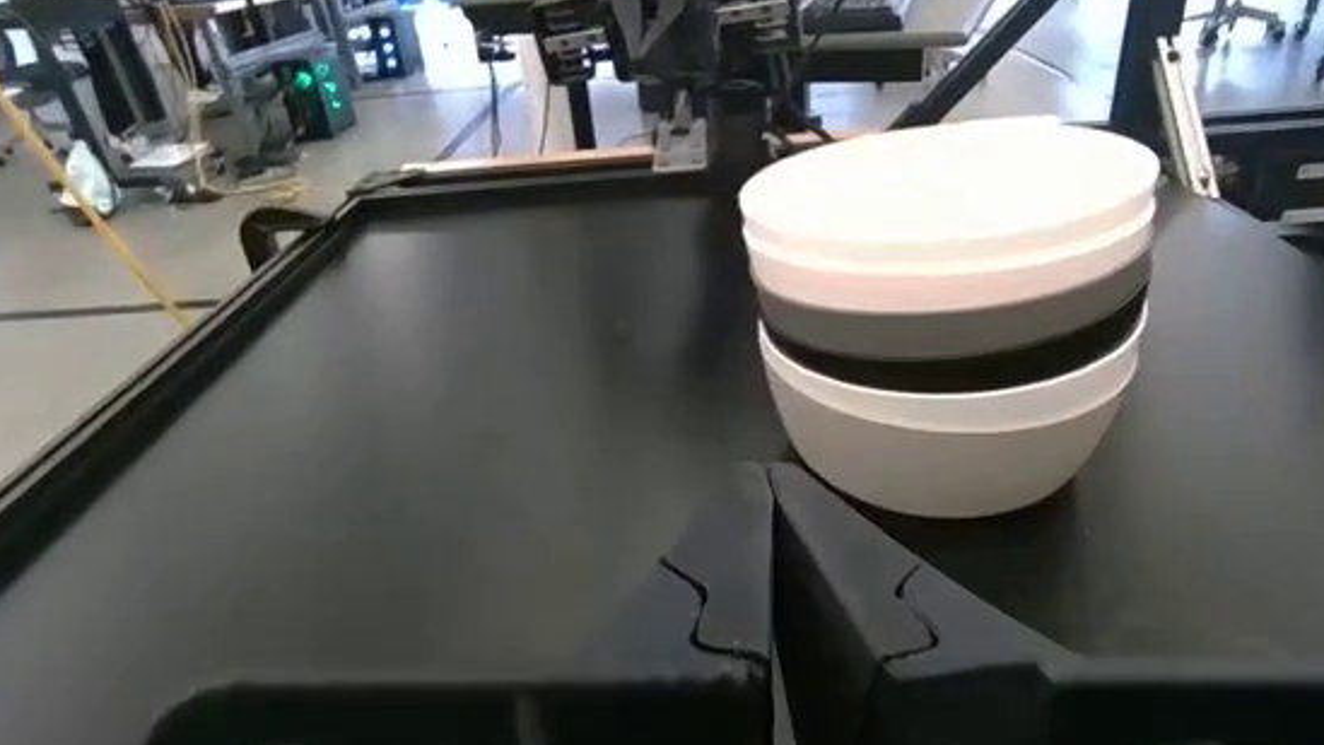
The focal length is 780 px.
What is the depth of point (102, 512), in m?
0.393
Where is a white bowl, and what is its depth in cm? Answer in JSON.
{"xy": [939, 456], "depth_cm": 29.9}
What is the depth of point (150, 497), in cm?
40.0
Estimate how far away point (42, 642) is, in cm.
32.1
